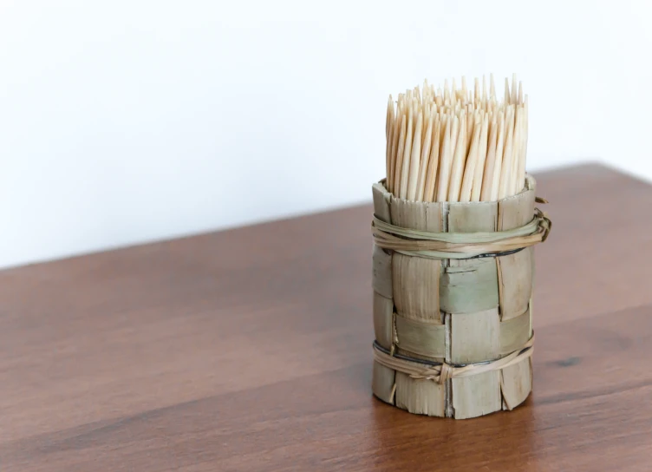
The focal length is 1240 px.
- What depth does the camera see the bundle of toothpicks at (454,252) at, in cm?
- 29.7 cm.
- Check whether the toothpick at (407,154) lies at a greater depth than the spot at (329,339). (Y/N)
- N.
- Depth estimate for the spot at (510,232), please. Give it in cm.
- 30.0 cm.
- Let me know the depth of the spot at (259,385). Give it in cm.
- 33.2 cm.
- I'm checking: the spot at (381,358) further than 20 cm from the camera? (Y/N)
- Y.
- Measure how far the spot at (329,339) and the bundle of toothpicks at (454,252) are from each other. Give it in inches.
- 2.8 in.
